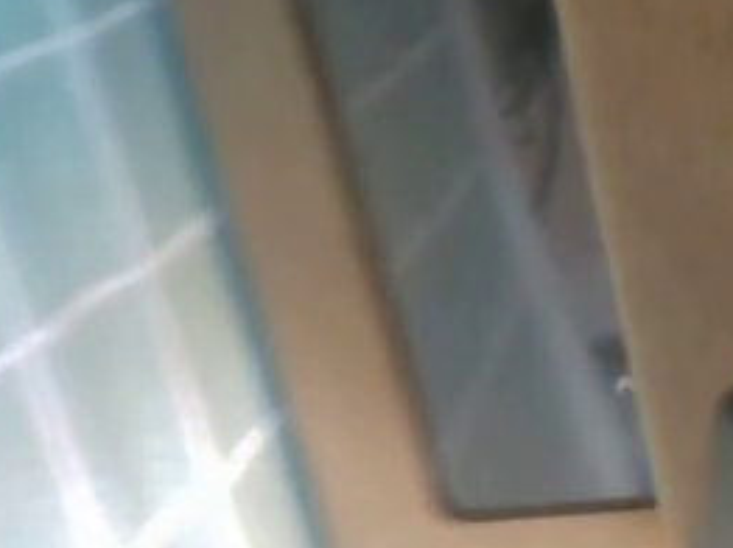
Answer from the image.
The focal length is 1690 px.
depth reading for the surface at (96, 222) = 34.6 centimeters.
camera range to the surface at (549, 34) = 32.4 centimeters.
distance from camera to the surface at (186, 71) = 36.9 centimeters.
